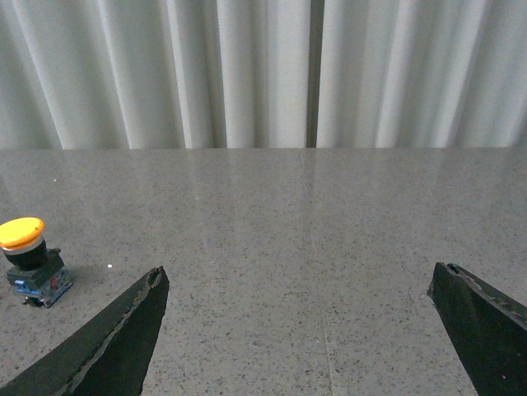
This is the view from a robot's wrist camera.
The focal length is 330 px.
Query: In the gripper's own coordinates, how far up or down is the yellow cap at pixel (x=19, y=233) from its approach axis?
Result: 8.1 centimetres down
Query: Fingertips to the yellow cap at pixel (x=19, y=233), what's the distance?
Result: 25.7 centimetres
